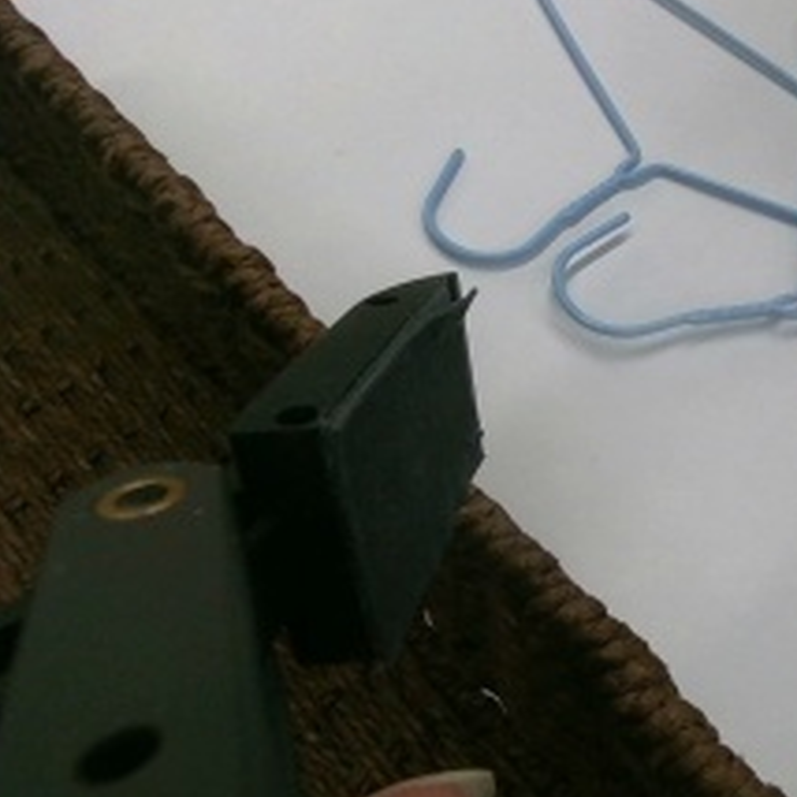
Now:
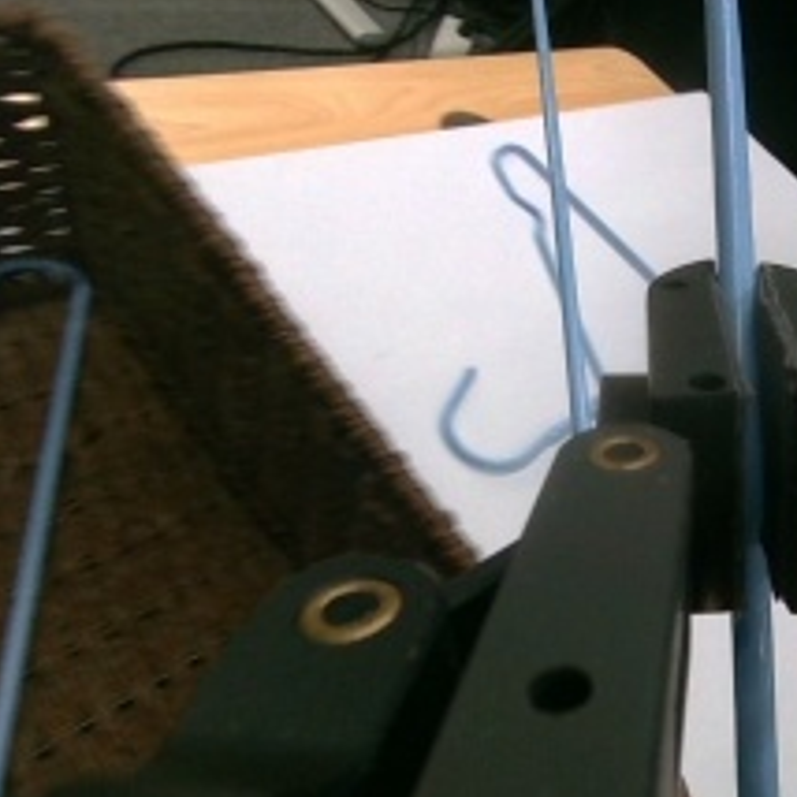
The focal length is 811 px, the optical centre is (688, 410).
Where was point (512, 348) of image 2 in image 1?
[511, 122]
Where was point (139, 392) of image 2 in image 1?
[41, 230]
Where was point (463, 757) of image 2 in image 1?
on the gripper
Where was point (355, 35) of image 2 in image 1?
out of view
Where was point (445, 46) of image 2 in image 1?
out of view
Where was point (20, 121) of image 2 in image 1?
out of view
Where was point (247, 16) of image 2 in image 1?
out of view
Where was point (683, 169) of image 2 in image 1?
out of view
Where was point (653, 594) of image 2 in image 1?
on the gripper
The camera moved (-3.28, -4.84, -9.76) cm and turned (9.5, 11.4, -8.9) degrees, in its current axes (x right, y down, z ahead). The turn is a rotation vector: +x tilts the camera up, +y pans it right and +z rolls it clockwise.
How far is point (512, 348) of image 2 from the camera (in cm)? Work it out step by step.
Same point in image 1: (511, 122)
Lens distortion: small
Corrected for the turn = (511, 122) rotated by (-9.5, -11.4, 8.9) degrees = (384, 218)
Parallax in y = 218 - 348 = -130 px
Pixels from centre = 218 - 410 = -192 px
Depth = (focal length * move down - pixels from centre * move ahead) / parallax = (811 * (-4.84) - (-192) * (-9.76)) / (-130) = (-3925.24 - 1873.92) / (-130) = -5799.16 / (-130) = 44.6 cm
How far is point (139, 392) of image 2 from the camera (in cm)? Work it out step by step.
Same point in image 1: (41, 230)
Lens distortion: too large to triangulate
Depth: about 32.8 cm
